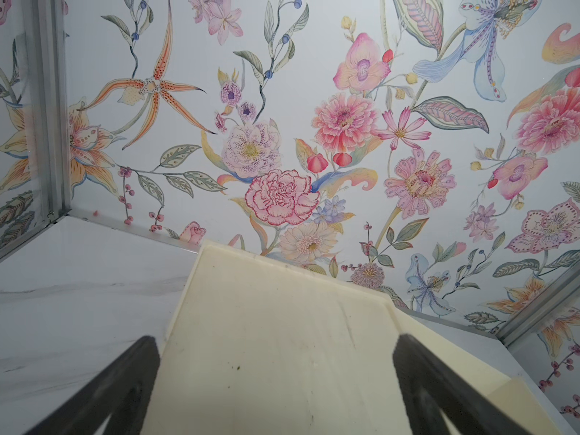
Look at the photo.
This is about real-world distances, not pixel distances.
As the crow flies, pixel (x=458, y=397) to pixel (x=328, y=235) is 20.4 inches.
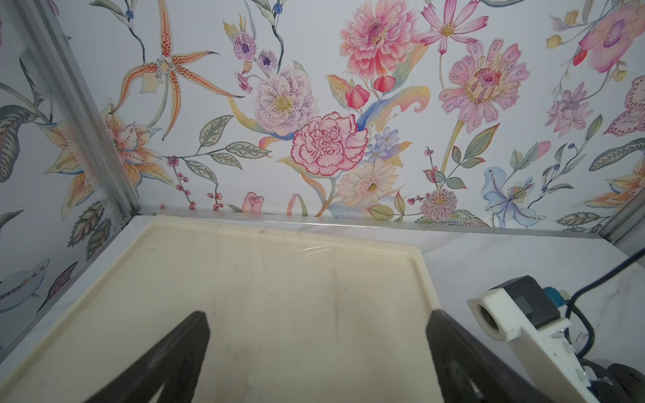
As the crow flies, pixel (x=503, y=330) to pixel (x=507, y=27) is 17.2 inches.
